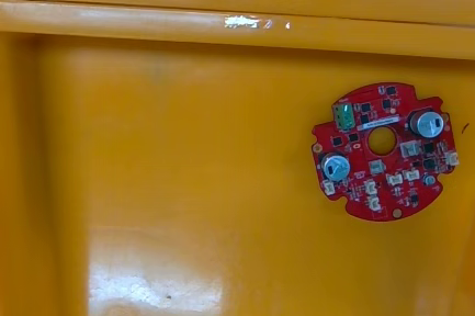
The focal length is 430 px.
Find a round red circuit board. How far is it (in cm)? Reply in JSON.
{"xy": [383, 150], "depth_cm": 28.3}
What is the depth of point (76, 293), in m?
0.33
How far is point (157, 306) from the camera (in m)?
0.33
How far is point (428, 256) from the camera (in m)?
0.31
